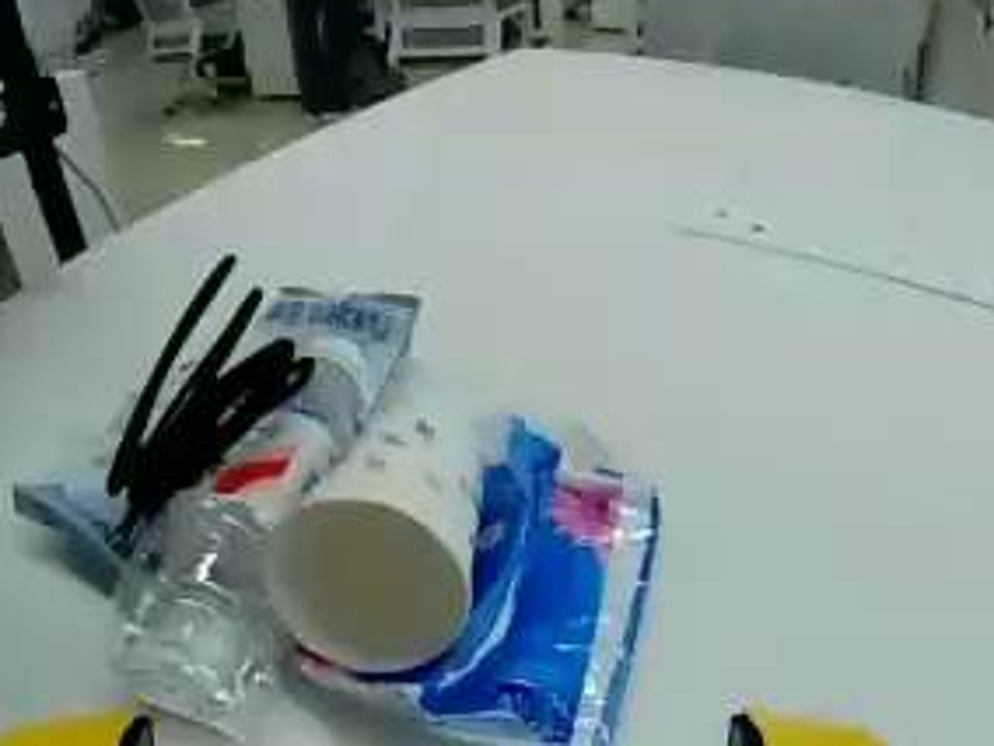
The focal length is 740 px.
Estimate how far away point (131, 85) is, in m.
4.23
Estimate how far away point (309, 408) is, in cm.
28.5
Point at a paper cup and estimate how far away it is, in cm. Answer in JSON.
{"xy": [372, 555], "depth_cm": 21.9}
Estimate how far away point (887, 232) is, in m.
0.48
